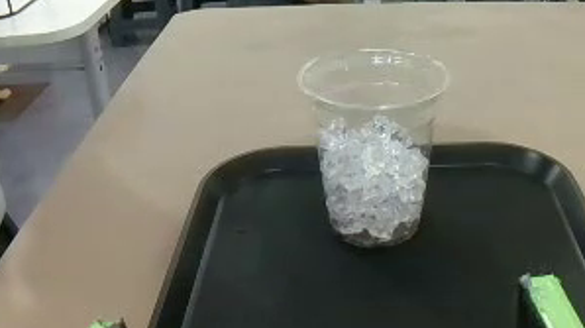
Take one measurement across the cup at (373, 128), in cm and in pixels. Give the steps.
Physical span ≈ 12.6 cm
Edge pixels: (373, 50), (373, 246)
Span in the image = 246 − 50 = 196 px
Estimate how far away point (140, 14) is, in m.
3.388
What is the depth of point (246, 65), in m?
0.735
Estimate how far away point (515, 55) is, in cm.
72.6
